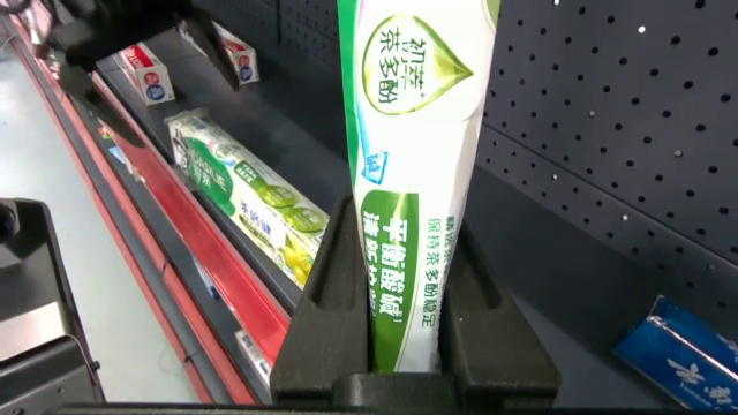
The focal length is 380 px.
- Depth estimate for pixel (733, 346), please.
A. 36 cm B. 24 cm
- B
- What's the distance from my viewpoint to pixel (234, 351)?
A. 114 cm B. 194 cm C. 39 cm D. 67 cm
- D
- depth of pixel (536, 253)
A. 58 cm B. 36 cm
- B
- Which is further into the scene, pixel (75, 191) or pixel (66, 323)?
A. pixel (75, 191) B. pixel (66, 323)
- A
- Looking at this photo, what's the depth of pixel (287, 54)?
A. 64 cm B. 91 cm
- A
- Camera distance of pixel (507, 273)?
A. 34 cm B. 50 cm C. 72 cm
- A
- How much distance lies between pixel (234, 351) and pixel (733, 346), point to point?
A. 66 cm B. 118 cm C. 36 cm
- A
